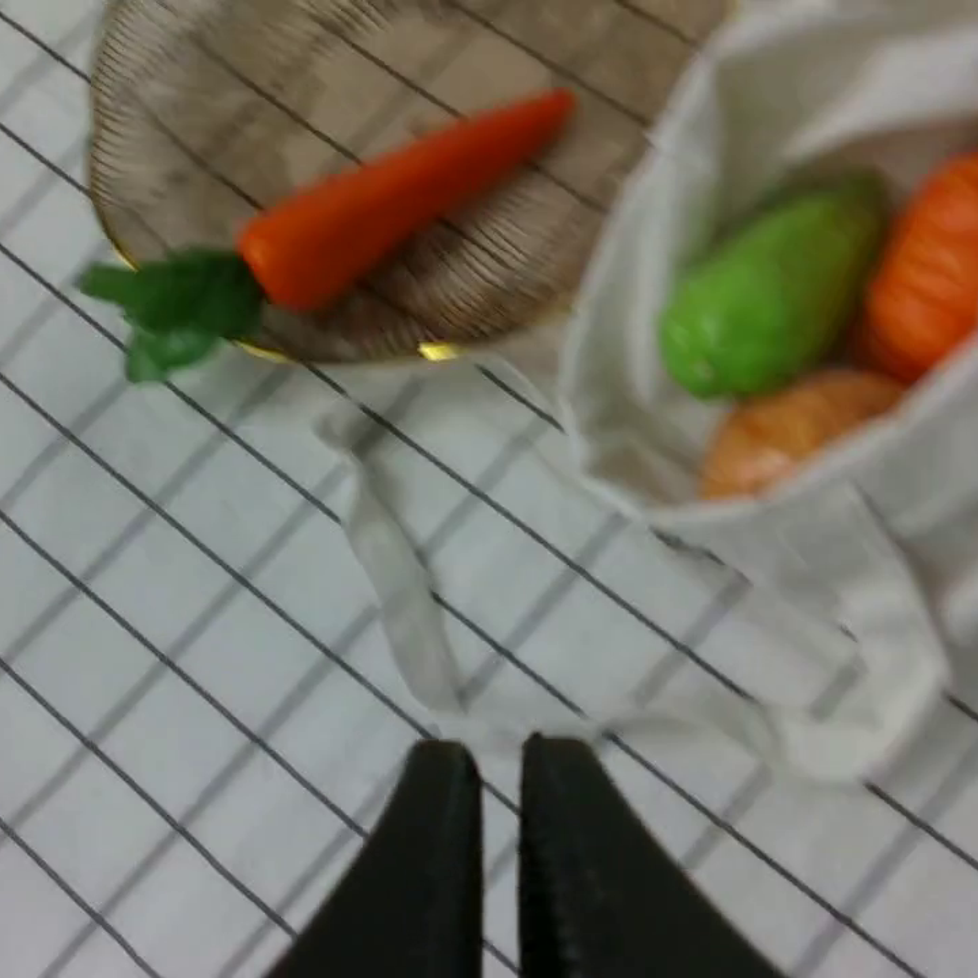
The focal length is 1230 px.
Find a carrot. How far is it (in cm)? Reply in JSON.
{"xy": [322, 239], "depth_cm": 44.4}
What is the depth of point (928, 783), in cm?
40.7
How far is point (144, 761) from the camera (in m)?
0.443
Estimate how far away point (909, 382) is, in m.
0.382
